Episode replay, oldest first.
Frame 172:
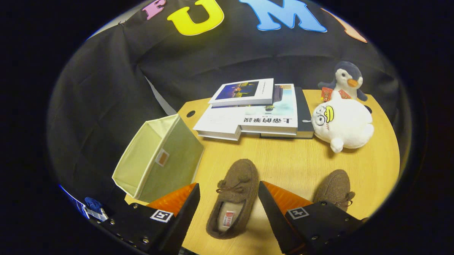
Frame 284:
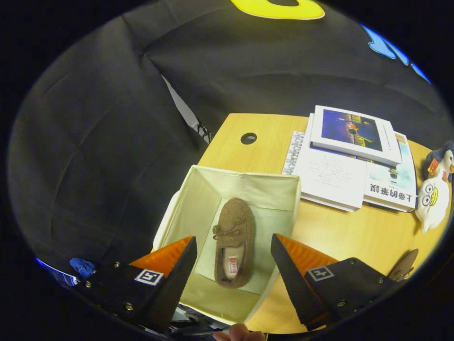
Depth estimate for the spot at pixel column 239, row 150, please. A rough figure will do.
The depth is 51cm.

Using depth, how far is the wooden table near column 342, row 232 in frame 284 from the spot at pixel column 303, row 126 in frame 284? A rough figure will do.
Looks like 40cm.

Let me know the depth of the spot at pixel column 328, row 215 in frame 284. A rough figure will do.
About 29cm from the camera.

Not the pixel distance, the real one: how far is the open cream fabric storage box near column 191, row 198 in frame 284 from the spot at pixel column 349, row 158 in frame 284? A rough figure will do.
Somewhere around 35cm.

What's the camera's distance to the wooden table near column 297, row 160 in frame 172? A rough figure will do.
About 28cm.

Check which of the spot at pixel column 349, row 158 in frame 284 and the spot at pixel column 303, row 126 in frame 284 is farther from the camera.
The spot at pixel column 303, row 126 in frame 284 is the farther one.

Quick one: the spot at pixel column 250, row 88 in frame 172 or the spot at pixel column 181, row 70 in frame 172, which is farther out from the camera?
The spot at pixel column 181, row 70 in frame 172 is further away.

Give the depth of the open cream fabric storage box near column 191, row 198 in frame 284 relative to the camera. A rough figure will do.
29cm.

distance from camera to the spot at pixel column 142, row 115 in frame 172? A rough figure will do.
80cm from the camera.

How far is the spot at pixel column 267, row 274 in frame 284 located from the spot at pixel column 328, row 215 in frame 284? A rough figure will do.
About 21cm apart.

